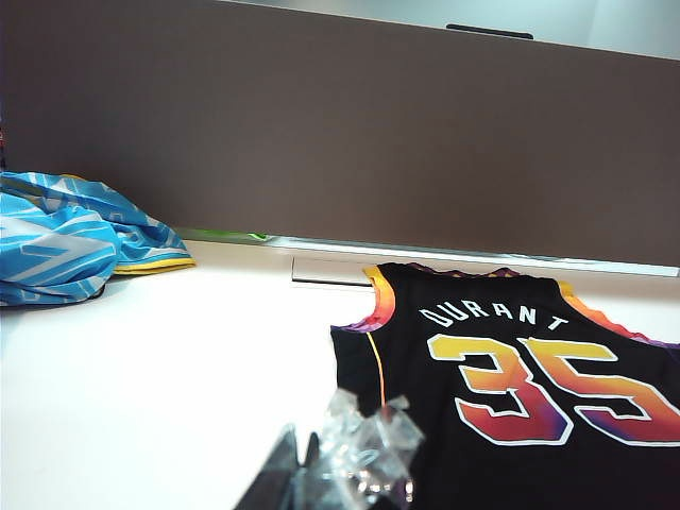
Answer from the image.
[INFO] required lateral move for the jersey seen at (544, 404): right
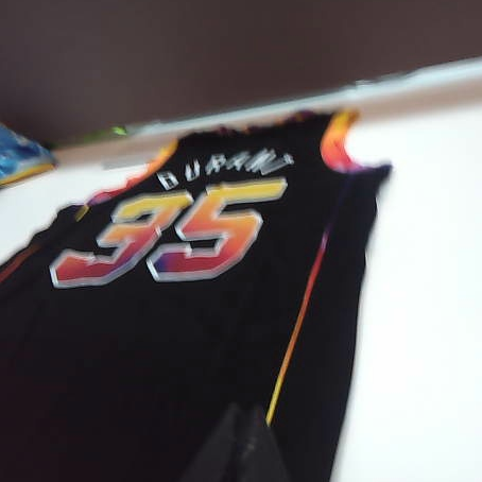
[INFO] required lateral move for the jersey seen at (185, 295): left
